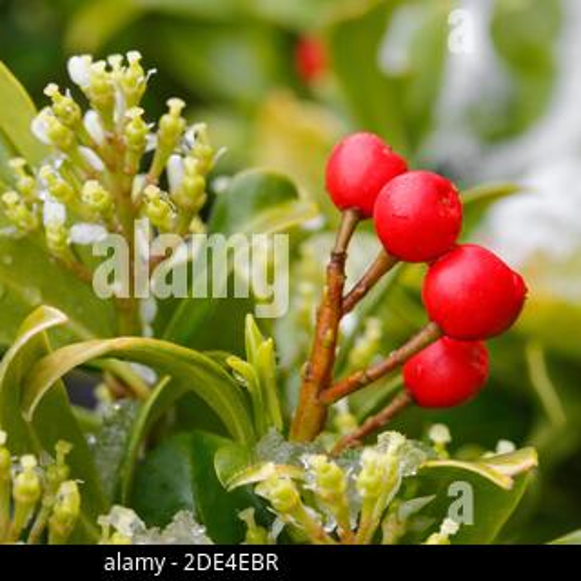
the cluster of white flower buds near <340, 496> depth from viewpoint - 19 centimeters.
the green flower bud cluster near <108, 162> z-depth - 20 centimeters.
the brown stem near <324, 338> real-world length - 2 centimeters.
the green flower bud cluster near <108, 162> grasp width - 2 centimeters.
